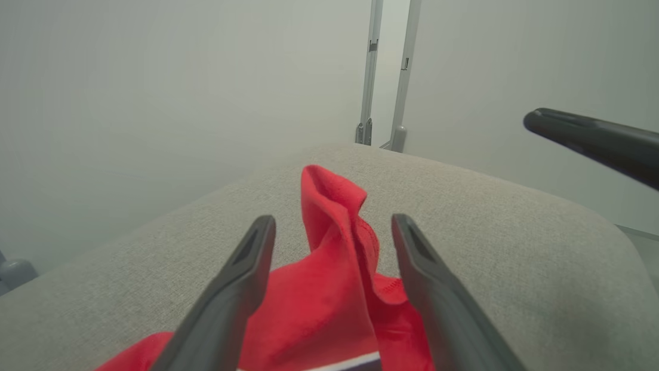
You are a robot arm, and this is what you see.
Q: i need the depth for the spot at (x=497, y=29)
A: 0.750 metres
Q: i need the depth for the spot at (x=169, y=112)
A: 0.565 metres
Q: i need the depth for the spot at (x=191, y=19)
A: 0.545 metres
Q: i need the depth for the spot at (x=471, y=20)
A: 0.776 metres
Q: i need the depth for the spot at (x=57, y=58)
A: 0.415 metres
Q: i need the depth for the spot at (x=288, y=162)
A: 0.510 metres
